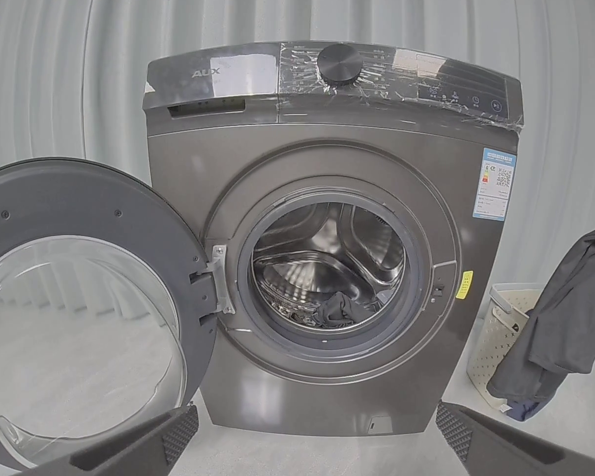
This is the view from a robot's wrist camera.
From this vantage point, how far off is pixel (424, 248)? around 39.2 cm
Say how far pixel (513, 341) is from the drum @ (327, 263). around 59.0 cm
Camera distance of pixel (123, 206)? around 27.9 cm
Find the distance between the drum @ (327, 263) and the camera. around 71.8 cm
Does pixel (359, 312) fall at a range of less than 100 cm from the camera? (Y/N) Y
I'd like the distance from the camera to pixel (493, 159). around 33.0 cm
